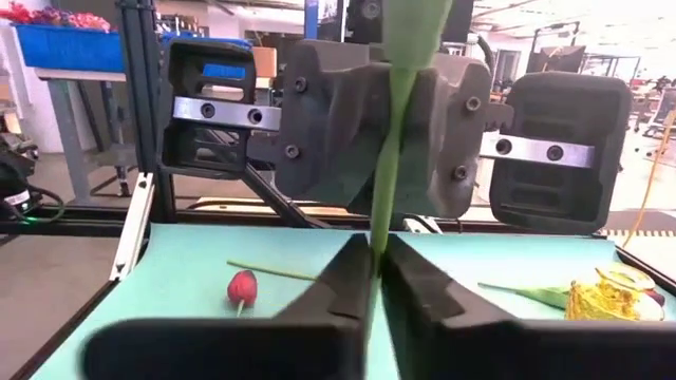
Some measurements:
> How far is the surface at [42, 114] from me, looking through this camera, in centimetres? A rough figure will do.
307
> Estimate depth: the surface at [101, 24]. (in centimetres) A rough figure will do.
174
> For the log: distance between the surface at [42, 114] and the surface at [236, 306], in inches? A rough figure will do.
150
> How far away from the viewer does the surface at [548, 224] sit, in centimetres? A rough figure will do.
14
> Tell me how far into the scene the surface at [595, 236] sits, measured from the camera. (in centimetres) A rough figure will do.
59
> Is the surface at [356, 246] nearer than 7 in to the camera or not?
Yes.
